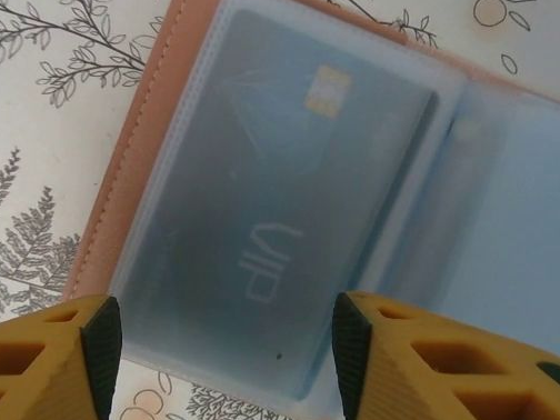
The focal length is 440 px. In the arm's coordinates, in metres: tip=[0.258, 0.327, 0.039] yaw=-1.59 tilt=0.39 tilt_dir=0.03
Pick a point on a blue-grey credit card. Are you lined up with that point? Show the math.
Blue-grey credit card: at (291, 212)
Spot straight below the gripper: (228, 284)
Gap right in the image ≈ 0.016 m
Gap up in the image ≈ 0.018 m
Image right, in the arm's axes = (cos(yaw), sin(yaw)) = (cos(-1.59), sin(-1.59)) = (-0.019, -1.000)
Image up, in the arm's axes = (-sin(yaw), cos(yaw)) = (1.000, -0.019)
Move = gap right × image right + gap up × image up = 0.016 × (-0.019, -1.000) + 0.018 × (1.000, -0.019) = (0.018, -0.016) m
New position = tip + move = (0.258, 0.327) + (0.018, -0.016) = (0.276, 0.311) m
Distance to move = √(0.018² + (-0.016)²) = 0.024 m
Lined up (within 0.02 m)? 0.024 ≥ 0.02, so no
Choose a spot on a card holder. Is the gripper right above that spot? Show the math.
Card holder: at (126, 168)
Spot straight below the gripper: (228, 284)
Gap right in the image ≈ -0.027 m
Gap up in the image ≈ 0.029 m
Image right, in the arm's axes = (cos(yaw), sin(yaw)) = (cos(-1.59), sin(-1.59)) = (-0.019, -1.000)
Image up, in the arm's axes = (-sin(yaw), cos(yaw)) = (1.000, -0.019)
Move = gap right × image right + gap up × image up = -0.027 × (-0.019, -1.000) + 0.029 × (1.000, -0.019) = (0.030, 0.026) m
New position = tip + move = (0.258, 0.327) + (0.030, 0.026) = (0.288, 0.353) m
Distance to move = √(0.030² + 0.026²) = 0.040 m
Lined up (within 0.02 m)? 0.040 ≥ 0.02, so no
